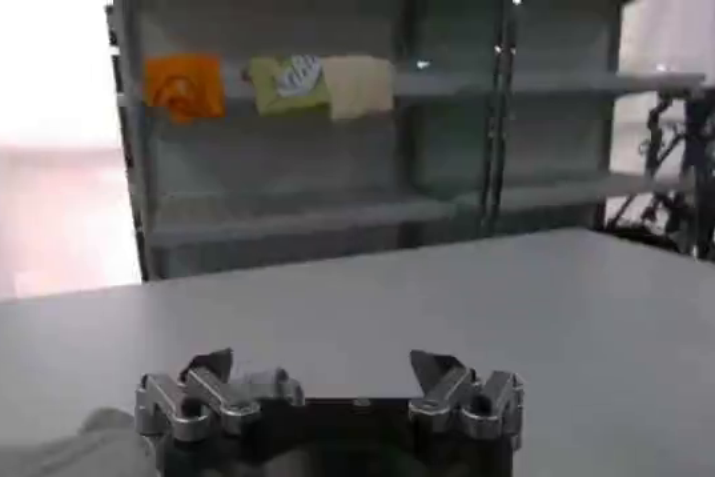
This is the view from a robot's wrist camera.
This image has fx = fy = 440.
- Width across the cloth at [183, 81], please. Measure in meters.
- 0.186 metres.
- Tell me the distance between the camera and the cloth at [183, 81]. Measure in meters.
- 1.041 metres.
